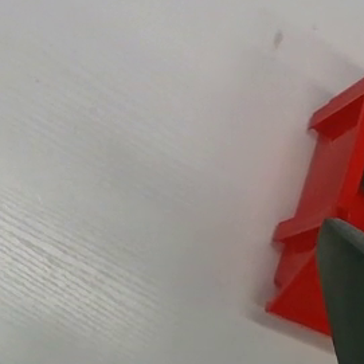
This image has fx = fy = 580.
Query: point <336, 277> or point <30, 239> nearer to camera
Result: Going with point <336, 277>.
Query: need distance point <0, 329> to point <114, 81>
Result: My estimate is 17.0 centimetres.
Query: depth from camera for point <0, 329>
Result: Approximately 32.4 centimetres.
Query: What distance is point <258, 107> from the camera at?
Result: 41.3 centimetres or so.
Query: For this image, determine the depth of point <114, 81>.
Result: About 38.3 centimetres.
Query: Estimate the distance between the camera and point <188, 55>.
Result: It's roughly 40.6 centimetres from the lens.
Query: Checking: how far is point <38, 120> from point <258, 107>?
Result: My estimate is 15.4 centimetres.
